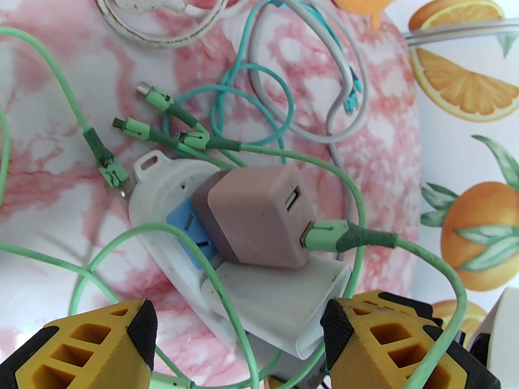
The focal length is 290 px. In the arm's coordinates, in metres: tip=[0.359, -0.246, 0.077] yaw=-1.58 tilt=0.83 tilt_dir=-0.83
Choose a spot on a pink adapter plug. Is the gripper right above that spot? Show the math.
Pink adapter plug: pixel (255, 212)
Spot straight below the gripper: (141, 262)
Offset right in the picture ~ 0.019 m
Offset up in the picture ~ 0.031 m
Picture right, in the arm's axes = (cos(yaw), sin(yaw)) = (cos(-1.58), sin(-1.58)) = (-0.009, -1.000)
Picture up, in the arm's axes = (-sin(yaw), cos(yaw)) = (1.000, -0.009)
Move = offset right * picture right + offset up * picture up = 0.019 * (-0.009, -1.000) + 0.031 * (1.000, -0.009) = (0.031, -0.019) m
Target = tip + move = (0.359, -0.246) + (0.031, -0.019) = (0.390, -0.265) m
Distance to move = sqrt(0.031**2 + (-0.019)**2) = 0.036 m
Lined up (within 0.02 m)? 0.036 >= 0.02, so no
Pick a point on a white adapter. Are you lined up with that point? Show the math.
White adapter: pixel (279, 303)
Spot straight below the gripper: (141, 262)
Offset right in the picture ~ 0.028 m
Offset up in the picture ~ -0.007 m
Picture right, in the arm's axes = (cos(yaw), sin(yaw)) = (cos(-1.58), sin(-1.58)) = (-0.009, -1.000)
Picture up, in the arm's axes = (-sin(yaw), cos(yaw)) = (1.000, -0.009)
Move = offset right * picture right + offset up * picture up = 0.028 * (-0.009, -1.000) + (-0.007) * (1.000, -0.009) = (-0.007, -0.028) m
Target = tip + move = (0.359, -0.246) + (-0.007, -0.028) = (0.352, -0.274) m
Distance to move = sqrt((-0.007)**2 + (-0.028)**2) = 0.029 m
Lined up (within 0.02 m)? 0.029 >= 0.02, so no
